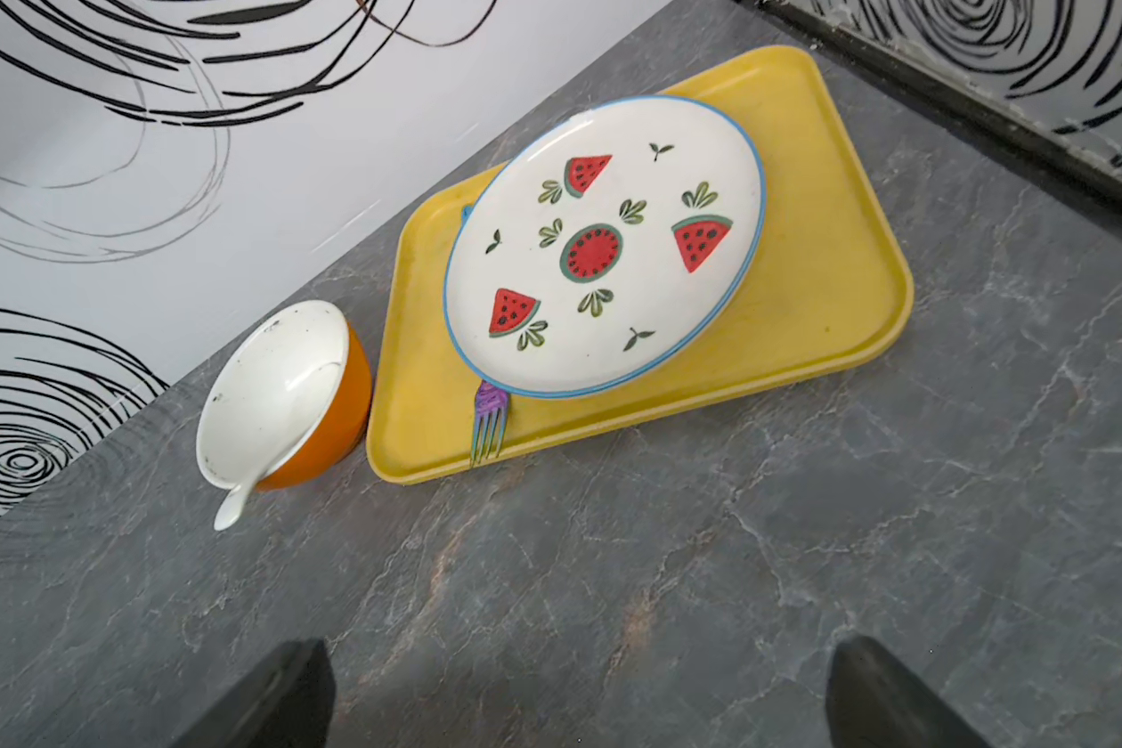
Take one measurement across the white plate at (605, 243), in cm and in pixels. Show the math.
Real size ≈ 20.0 cm
Opposite edges: (474, 370), (735, 125)
Size in pixels = √((735 - 474)² + (370 - 125)²) = 358 px
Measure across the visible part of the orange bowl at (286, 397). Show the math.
Real size ≈ 12.2 cm
Opposite edges: (195, 454), (365, 354)
Size in pixels = √((365 - 195)² + (454 - 354)²) = 197 px
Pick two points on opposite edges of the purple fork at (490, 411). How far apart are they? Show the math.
Real size ≈ 4.3 cm
Opposite edges: (485, 459), (494, 385)
Size in pixels = √((494 - 485)² + (459 - 385)²) = 75 px
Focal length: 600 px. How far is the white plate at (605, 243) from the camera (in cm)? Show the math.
Distance from the camera = focal length × real size / size in pixels = 600 × 20.0 / 358 = 33.5 cm
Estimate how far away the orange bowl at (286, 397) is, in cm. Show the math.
Distance from the camera = focal length × real size / size in pixels = 600 × 12.2 / 197 = 37.2 cm
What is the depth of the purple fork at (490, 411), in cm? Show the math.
Distance from the camera = focal length × real size / size in pixels = 600 × 4.3 / 75 = 34.4 cm
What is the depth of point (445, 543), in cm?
32.1
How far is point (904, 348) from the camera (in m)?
0.266
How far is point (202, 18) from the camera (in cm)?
40.9
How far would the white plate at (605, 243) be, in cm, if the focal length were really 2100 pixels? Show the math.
Distance from the camera = focal length × real size / size in pixels = 2100 × 20.0 / 358 = 117.3 cm
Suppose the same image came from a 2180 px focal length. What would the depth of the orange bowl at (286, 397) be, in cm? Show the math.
Distance from the camera = focal length × real size / size in pixels = 2180 × 12.2 / 197 = 135.0 cm
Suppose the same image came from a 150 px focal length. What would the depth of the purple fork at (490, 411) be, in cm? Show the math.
Distance from the camera = focal length × real size / size in pixels = 150 × 4.3 / 75 = 8.6 cm
